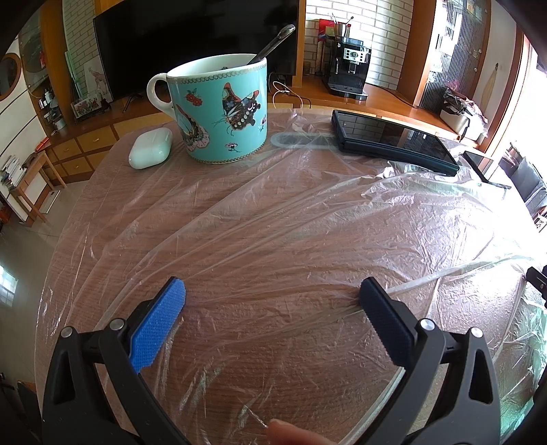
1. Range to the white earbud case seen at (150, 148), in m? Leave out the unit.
0.166
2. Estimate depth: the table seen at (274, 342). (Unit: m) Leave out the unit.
0.095
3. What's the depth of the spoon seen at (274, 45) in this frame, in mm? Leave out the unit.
110
